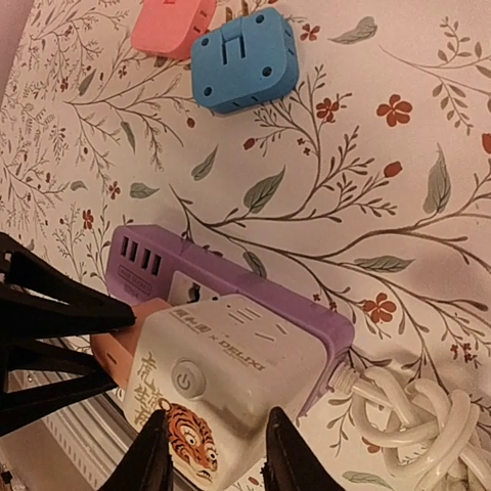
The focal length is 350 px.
Question: If a caption for this image read 'the blue plug is on the right, the purple power strip is on the left', would the caption contain an error?
Answer: No

Question: For someone facing the lens head-on, which arm, right or left, would have to reach across their body to touch the pink adapter?
Answer: Left

Question: If this photo were flipped left-to-right, would the blue plug be to the left or right of the purple power strip?
Answer: Left

Question: From the point of view of a person staring straight into this camera, is the pink adapter toward their left or right?
Answer: Right

